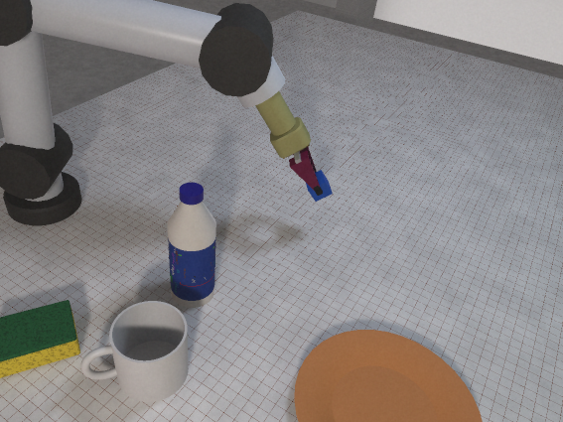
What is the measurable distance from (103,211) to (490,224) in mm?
702

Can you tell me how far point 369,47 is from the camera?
1.61 meters

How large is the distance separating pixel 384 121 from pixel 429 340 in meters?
0.66

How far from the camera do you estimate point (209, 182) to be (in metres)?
0.92

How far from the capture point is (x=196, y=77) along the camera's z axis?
1290mm

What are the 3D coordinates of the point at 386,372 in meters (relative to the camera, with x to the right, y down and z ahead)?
(0.136, 0.210, 0.624)

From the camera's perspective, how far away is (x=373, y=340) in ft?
2.13

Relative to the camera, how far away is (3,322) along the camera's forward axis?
1.893 ft

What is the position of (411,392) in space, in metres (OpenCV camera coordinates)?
(0.163, 0.228, 0.606)

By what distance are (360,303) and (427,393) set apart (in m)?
0.16

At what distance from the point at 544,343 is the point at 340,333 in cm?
29.5

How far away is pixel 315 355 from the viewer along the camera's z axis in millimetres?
616

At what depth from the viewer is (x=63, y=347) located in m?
0.57

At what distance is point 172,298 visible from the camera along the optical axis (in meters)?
0.69

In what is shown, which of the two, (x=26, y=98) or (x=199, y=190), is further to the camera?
(x=26, y=98)
